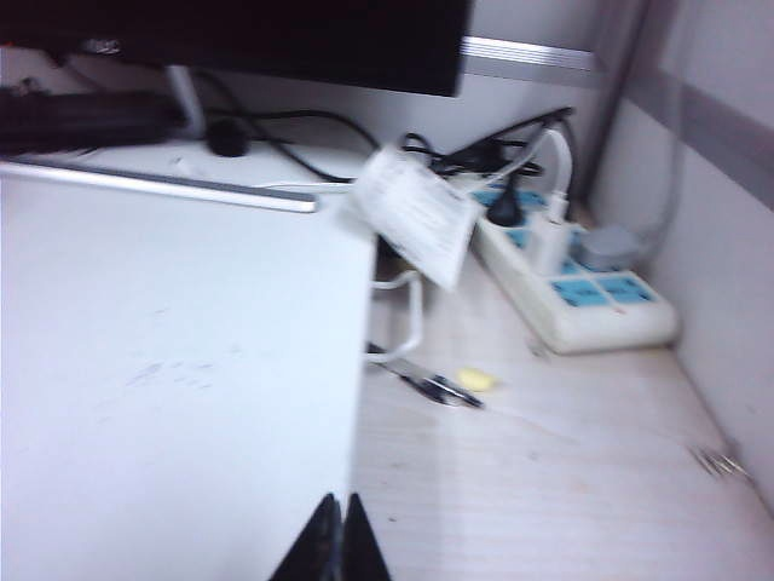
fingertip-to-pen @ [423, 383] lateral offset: Right by 2.4 centimeters
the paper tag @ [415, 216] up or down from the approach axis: Down
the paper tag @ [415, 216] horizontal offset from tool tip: Right by 1.9 centimeters
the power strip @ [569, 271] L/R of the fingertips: Right
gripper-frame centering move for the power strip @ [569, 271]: Right by 14.0 centimeters, down by 13.4 centimeters
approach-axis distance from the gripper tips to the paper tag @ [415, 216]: 34.3 centimeters
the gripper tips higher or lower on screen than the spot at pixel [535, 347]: Lower
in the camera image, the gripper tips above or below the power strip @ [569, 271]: Below
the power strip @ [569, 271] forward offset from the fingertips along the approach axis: 31.8 centimeters
